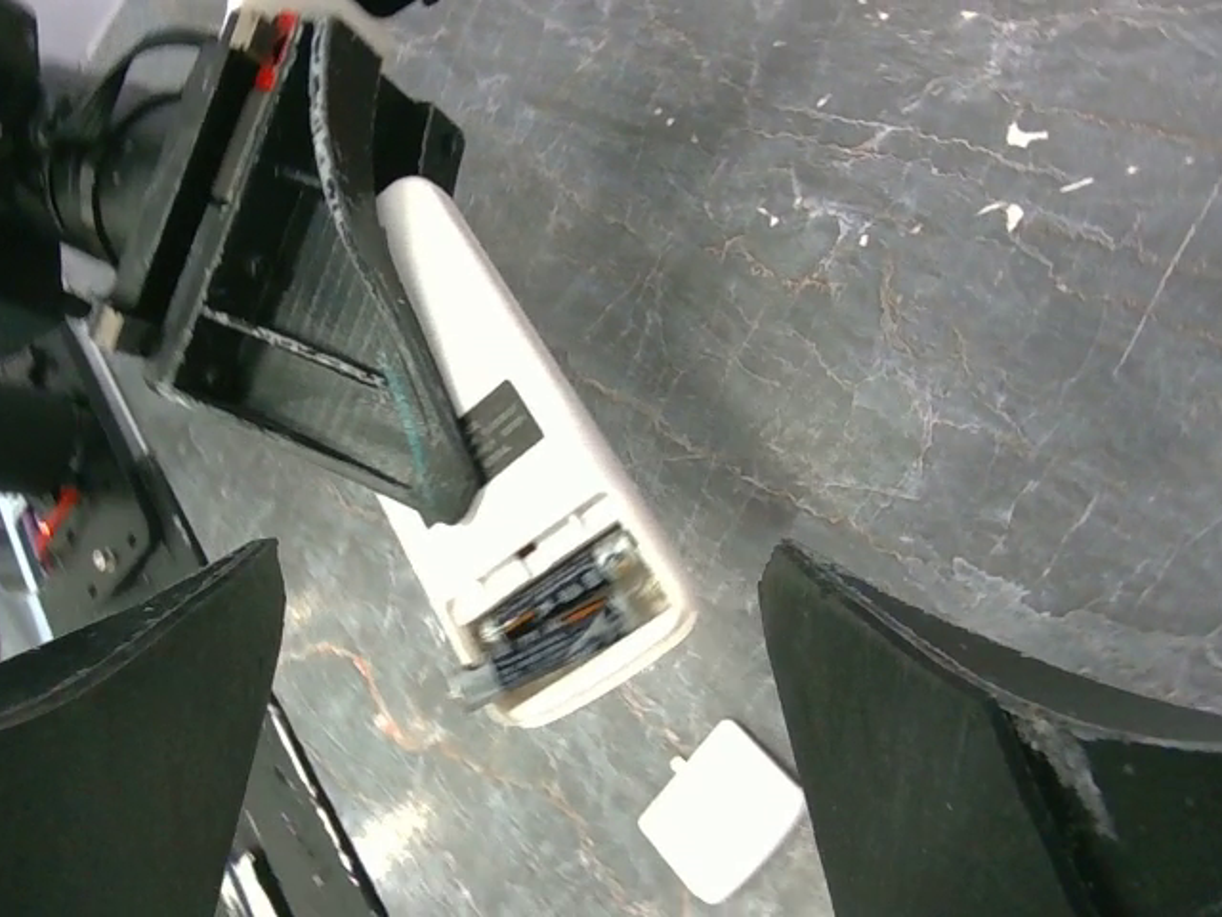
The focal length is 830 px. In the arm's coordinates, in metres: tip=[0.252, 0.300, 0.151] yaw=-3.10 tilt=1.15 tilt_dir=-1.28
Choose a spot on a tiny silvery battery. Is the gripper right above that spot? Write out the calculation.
Tiny silvery battery: at (548, 574)
Where the gripper would land: (593, 564)
Gap right in the picture ≈ -0.010 m
Gap up in the picture ≈ -0.002 m
Picture right, in the arm's axes = (cos(yaw), sin(yaw)) = (cos(-3.10), sin(-3.10)) = (-0.999, -0.042)
Picture up, in the arm's axes = (-sin(yaw), cos(yaw)) = (0.042, -0.999)
Move = gap right · picture right + gap up · picture up = -0.010 · (-0.999, -0.042) + (-0.002) · (0.042, -0.999) = (0.010, 0.002) m
New position = tip + move = (0.252, 0.300) + (0.010, 0.002) = (0.262, 0.302) m
Distance to move = √(0.010² + 0.002²) = 0.010 m
Lined up (within 0.02 m)? 0.010 < 0.02, so yes
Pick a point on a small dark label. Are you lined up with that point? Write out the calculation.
Small dark label: at (497, 425)
Where the gripper would land: (593, 564)
Gap right in the picture ≈ -0.021 m
Gap up in the picture ≈ 0.032 m
Picture right, in the arm's axes = (cos(yaw), sin(yaw)) = (cos(-3.10), sin(-3.10)) = (-0.999, -0.042)
Picture up, in the arm's axes = (-sin(yaw), cos(yaw)) = (0.042, -0.999)
Move = gap right · picture right + gap up · picture up = -0.021 · (-0.999, -0.042) + 0.032 · (0.042, -0.999) = (0.022, -0.031) m
New position = tip + move = (0.252, 0.300) + (0.022, -0.031) = (0.274, 0.269) m
Distance to move = √(0.022² + (-0.031)²) = 0.038 m
Lined up (within 0.02 m)? 0.038 ≥ 0.02, so no
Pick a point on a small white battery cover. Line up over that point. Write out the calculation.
Small white battery cover: at (716, 822)
Where the gripper would land: (593, 564)
Gap right in the picture ≈ -0.010 m, ignoring height (the point only appears right of the landing spot because of the viewpoint)
Gap up in the picture ≈ -0.074 m
Picture right, in the arm's axes = (cos(yaw), sin(yaw)) = (cos(-3.10), sin(-3.10)) = (-0.999, -0.042)
Picture up, in the arm's axes = (-sin(yaw), cos(yaw)) = (0.042, -0.999)
Move = gap right · picture right + gap up · picture up = -0.010 · (-0.999, -0.042) + (-0.074) · (0.042, -0.999) = (0.007, 0.074) m
New position = tip + move = (0.252, 0.300) + (0.007, 0.074) = (0.259, 0.374) m
Distance to move = √(0.007² + 0.074²) = 0.074 m
Lined up already (within 0.02 m)? 0.074 ≥ 0.02, so no
